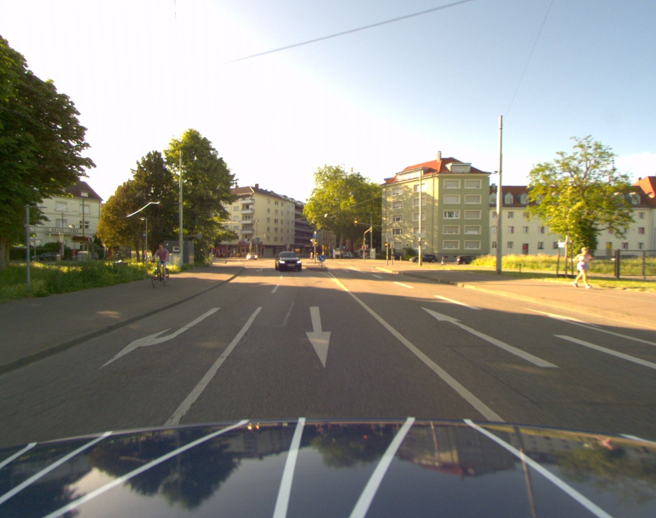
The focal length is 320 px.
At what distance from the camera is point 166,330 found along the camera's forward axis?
711 cm

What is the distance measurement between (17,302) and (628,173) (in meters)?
54.3

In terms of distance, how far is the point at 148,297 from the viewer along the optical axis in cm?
1115

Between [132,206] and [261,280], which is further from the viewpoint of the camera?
[132,206]

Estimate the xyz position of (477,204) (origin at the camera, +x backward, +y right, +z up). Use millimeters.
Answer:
(-63776, 28035, 10398)

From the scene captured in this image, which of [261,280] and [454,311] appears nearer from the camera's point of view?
[454,311]

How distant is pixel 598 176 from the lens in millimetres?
39994

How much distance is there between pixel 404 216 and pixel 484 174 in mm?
16253

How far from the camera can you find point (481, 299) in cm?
1426

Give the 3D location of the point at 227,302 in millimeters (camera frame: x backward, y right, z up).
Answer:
(-11093, -3581, -1518)

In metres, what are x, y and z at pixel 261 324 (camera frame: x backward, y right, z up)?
(-7.67, -1.63, -1.58)

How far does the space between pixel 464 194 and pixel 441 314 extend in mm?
59668

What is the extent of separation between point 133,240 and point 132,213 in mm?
3343

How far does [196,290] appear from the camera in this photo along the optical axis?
13.3 metres

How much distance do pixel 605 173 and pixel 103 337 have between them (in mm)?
50646

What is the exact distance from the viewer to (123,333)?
688 cm

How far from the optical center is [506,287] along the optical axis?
55.7 ft

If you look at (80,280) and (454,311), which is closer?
(454,311)

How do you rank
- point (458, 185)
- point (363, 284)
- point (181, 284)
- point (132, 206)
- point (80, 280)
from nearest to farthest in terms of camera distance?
point (80, 280)
point (181, 284)
point (363, 284)
point (132, 206)
point (458, 185)

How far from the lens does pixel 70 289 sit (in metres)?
11.0

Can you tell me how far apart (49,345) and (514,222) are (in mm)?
72106

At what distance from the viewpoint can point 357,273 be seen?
1156 inches

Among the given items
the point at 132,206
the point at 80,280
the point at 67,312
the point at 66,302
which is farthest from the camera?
the point at 132,206
